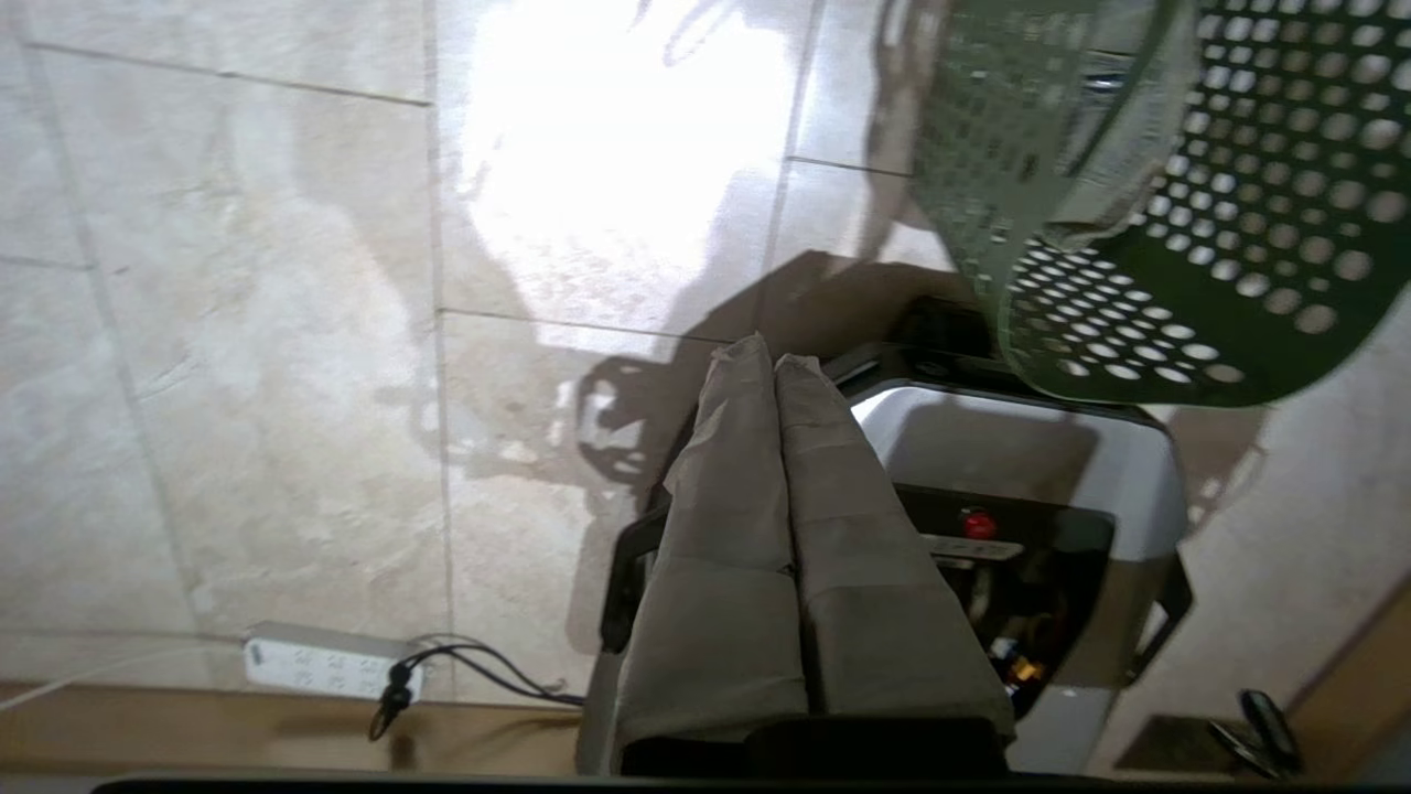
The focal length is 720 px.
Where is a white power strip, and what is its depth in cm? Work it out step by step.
Pixel: (301, 657)
Opposite edges: (244, 649), (387, 672)
Size in the image = sqrt((387 - 244)**2 + (672 - 649)**2) = 145 px
Physical size ~ 18.1 cm
Depth = focal length * physical size / size in the image = 720 * 18.1 / 145 = 89.9 cm
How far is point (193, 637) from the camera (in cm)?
91.7
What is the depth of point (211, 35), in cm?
60.8
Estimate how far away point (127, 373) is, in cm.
74.6
